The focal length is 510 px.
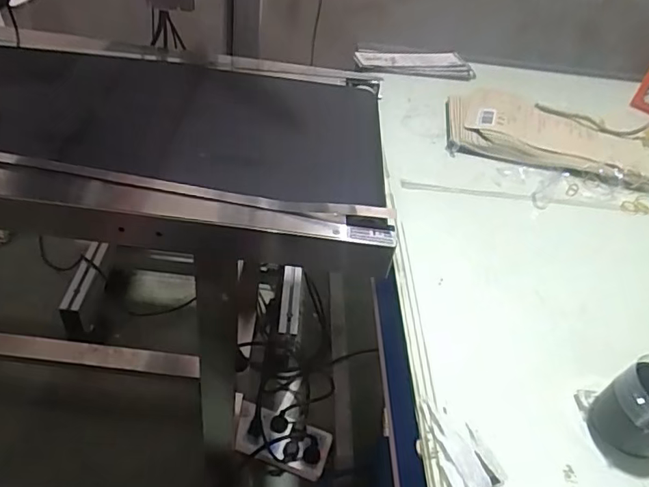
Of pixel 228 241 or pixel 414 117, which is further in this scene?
pixel 414 117

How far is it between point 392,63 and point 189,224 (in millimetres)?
654

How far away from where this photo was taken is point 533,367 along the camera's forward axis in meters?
0.566

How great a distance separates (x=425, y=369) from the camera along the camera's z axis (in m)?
0.544

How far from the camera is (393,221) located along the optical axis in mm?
558

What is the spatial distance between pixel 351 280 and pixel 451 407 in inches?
26.42

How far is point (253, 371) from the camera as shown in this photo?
1144 millimetres

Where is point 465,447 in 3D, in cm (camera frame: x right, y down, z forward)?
(12.8, 18.7, 48.0)

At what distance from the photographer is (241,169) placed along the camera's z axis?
2.151 ft

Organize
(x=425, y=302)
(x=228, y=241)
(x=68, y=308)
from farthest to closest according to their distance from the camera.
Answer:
1. (x=68, y=308)
2. (x=425, y=302)
3. (x=228, y=241)

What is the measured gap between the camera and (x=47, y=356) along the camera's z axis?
98.0cm

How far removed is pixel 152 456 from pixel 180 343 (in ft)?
0.919

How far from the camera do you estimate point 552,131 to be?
86.5 cm

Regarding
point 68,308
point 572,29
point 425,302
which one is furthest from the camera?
point 572,29

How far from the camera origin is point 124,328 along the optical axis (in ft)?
3.813

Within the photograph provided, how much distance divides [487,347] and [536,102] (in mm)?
545

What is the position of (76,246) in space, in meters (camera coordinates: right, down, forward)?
(-0.601, 0.007, 1.210)

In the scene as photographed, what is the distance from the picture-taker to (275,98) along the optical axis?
0.740 metres

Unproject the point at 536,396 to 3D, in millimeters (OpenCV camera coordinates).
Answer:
(218, 158, 544)

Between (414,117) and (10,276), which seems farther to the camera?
(10,276)

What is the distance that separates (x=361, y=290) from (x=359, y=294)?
1.1cm

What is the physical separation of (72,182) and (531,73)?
915 mm
